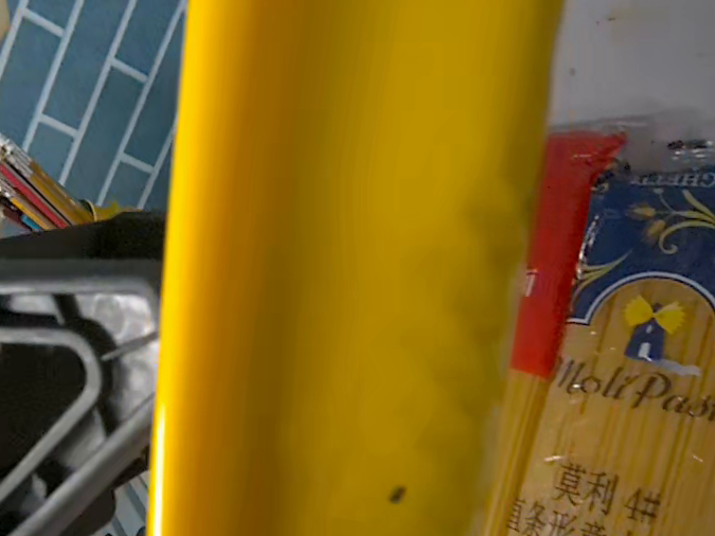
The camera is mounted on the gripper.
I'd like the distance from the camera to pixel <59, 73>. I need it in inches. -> 22.1
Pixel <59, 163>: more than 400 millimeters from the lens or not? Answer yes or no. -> yes
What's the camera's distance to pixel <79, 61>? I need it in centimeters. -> 56.8
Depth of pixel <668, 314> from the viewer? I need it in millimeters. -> 313
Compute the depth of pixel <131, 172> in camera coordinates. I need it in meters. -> 0.632
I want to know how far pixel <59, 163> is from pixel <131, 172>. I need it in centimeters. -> 6.9
